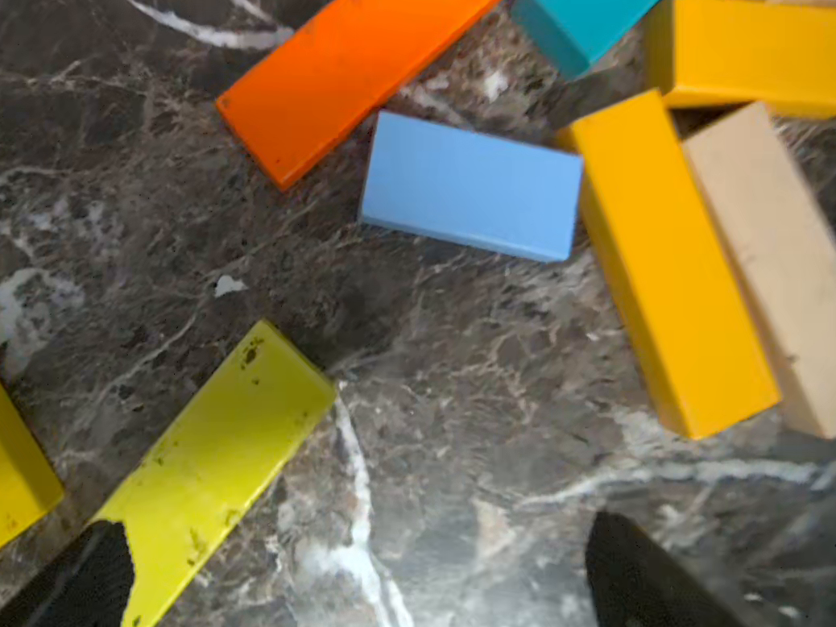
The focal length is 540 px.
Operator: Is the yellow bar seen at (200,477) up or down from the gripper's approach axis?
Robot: Shift down.
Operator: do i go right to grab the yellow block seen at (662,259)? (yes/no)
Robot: Yes
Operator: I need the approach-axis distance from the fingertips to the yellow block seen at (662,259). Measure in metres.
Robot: The yellow block seen at (662,259) is 0.072m ahead.
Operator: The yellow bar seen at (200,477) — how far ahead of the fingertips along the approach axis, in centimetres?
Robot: Looks like 3.6cm.
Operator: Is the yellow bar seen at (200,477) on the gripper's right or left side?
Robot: Confirmed: left.
